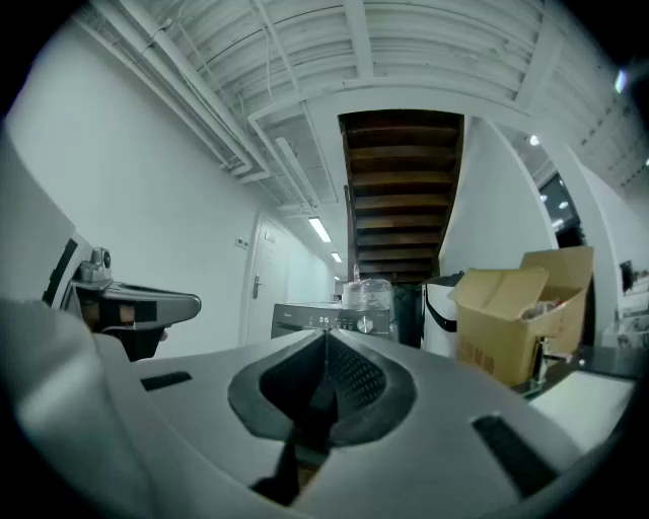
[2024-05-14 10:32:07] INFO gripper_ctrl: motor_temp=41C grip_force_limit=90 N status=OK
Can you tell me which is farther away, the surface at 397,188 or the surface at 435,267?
the surface at 435,267
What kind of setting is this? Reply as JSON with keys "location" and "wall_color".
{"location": "indoors", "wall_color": "white"}
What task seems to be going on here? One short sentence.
The gripper is facing an appliance with a control panel, but it's not clear what the exact task is.
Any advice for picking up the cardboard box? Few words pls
Support the base, don't pull the flaps.
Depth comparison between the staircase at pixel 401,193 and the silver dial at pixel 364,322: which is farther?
the staircase
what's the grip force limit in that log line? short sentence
The grip force limit is 90 N.
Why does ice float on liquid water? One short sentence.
Ice is less dense than liquid water because its molecules form an open crystal structure when it freezes.
